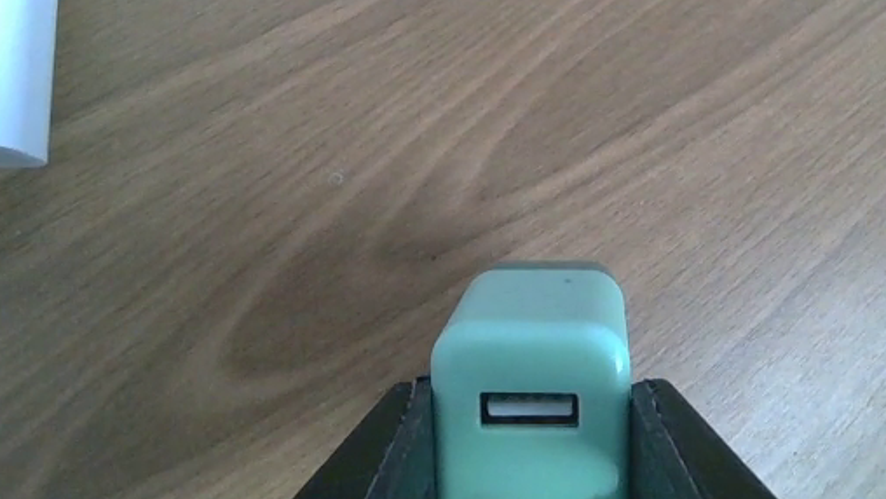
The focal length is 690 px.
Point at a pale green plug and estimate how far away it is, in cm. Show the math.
Position in the image: (529, 356)
Endpoints: (435, 427), (627, 427)
Size in the image = 627 - 435 = 192 px
True size ≈ 2.4 cm
Distance = focal length * true size / size in the image = 690 * 2.4 / 192 = 8.6 cm
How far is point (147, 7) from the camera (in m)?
0.13
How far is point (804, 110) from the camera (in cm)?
17.8
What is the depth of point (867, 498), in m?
0.17
